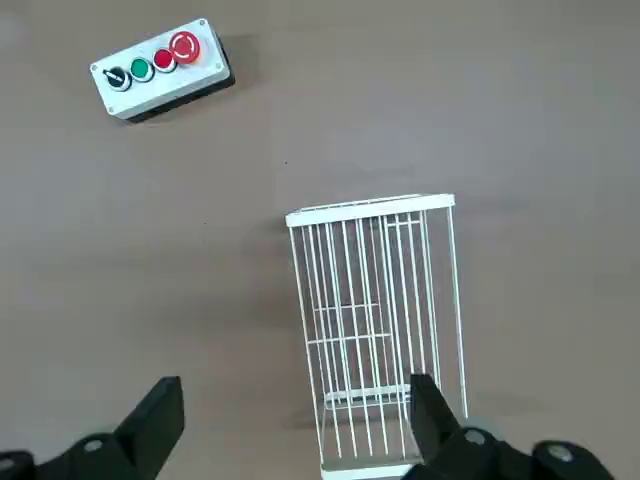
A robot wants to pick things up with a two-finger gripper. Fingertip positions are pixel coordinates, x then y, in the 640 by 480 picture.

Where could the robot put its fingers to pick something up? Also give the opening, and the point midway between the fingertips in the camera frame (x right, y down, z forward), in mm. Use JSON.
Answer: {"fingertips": [[366, 193], [370, 224]], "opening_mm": 35, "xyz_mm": [52, -36, 429]}

